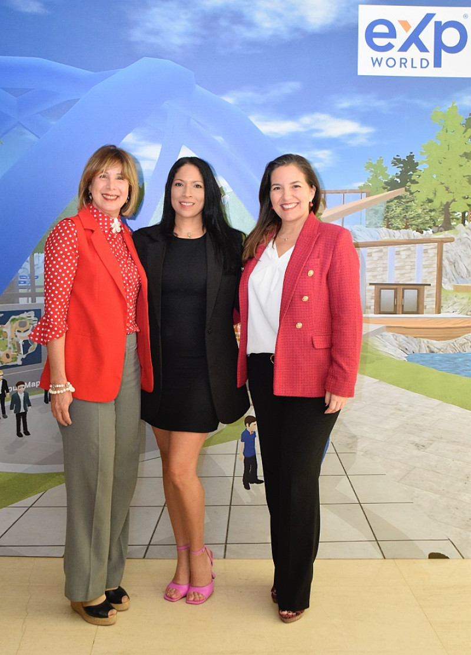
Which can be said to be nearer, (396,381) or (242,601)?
(242,601)

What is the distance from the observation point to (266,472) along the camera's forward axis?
2.10 m

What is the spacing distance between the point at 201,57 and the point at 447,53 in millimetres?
1253

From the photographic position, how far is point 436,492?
272 cm

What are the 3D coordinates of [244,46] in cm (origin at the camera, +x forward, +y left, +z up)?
(271, -5, 143)

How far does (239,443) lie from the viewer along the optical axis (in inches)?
114

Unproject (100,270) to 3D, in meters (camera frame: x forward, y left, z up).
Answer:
(1.85, 0.47, 0.20)

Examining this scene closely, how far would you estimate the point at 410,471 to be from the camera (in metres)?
2.78

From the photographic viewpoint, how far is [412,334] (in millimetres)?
2896

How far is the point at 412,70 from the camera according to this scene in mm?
2719

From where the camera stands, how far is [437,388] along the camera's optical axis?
9.44 feet

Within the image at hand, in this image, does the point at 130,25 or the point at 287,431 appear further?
the point at 130,25

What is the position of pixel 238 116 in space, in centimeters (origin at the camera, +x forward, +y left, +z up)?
(275, -1, 109)

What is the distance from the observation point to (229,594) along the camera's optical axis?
2.25 meters

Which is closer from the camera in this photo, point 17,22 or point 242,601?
point 242,601

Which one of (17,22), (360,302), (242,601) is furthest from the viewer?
(17,22)

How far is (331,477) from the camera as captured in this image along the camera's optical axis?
2832 mm

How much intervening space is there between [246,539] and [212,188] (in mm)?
1706

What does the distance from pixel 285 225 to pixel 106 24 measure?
154 centimetres

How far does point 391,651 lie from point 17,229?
7.80 feet

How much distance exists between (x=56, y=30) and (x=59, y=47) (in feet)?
0.27

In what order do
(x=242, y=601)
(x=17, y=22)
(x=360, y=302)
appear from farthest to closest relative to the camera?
(x=17, y=22) > (x=242, y=601) > (x=360, y=302)

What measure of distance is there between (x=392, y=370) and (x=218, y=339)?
127 centimetres
